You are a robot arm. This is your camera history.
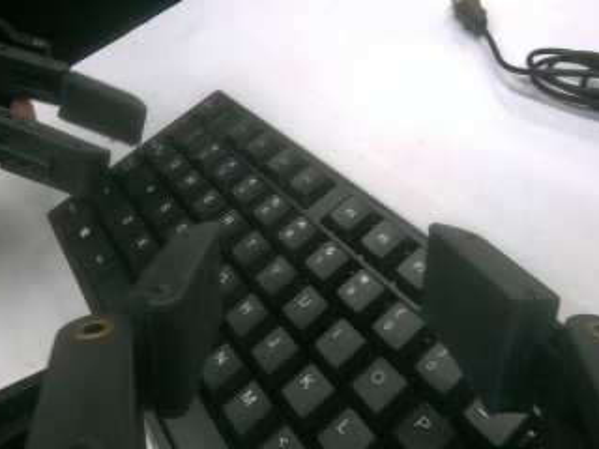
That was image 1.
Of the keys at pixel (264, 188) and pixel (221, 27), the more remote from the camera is pixel (221, 27).
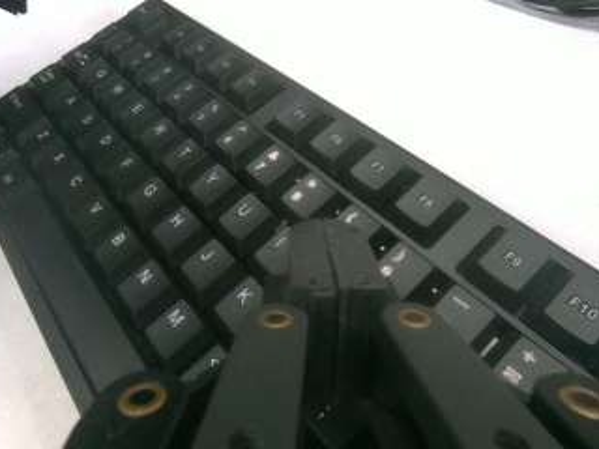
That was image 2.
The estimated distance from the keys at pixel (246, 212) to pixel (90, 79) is 116mm.
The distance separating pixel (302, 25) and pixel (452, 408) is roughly 213mm.
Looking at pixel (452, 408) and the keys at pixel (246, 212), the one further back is the keys at pixel (246, 212).
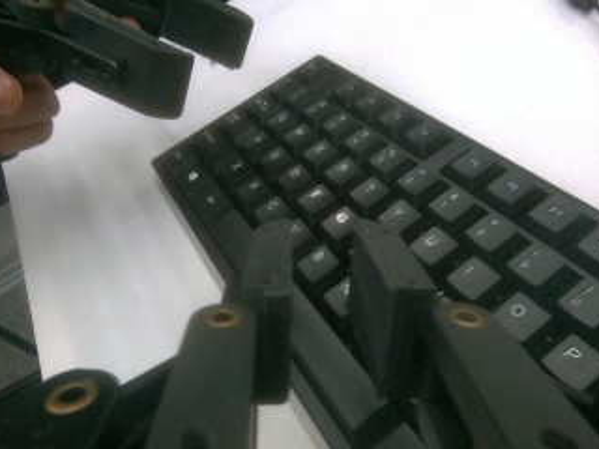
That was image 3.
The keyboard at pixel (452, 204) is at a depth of 165mm.
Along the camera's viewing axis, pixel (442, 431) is 67mm out.
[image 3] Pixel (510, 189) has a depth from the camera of 163mm.
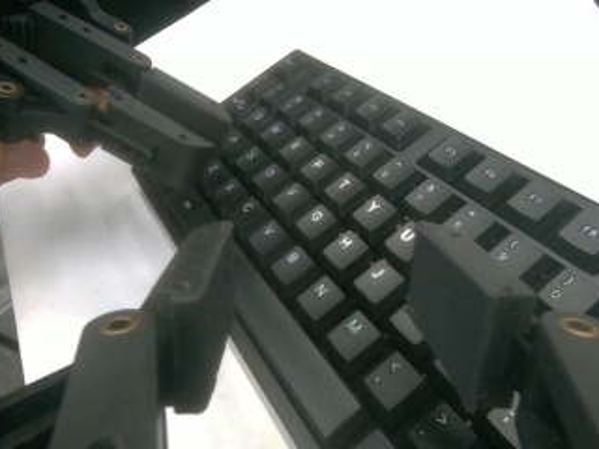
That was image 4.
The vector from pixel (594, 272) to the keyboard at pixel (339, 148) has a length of 108mm.
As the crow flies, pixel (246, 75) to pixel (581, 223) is 229mm.
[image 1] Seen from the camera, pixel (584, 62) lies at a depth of 214mm.
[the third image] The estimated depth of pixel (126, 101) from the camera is 133mm.
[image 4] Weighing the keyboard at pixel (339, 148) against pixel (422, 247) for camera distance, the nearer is pixel (422, 247).
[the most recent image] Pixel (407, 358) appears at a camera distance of 133mm.
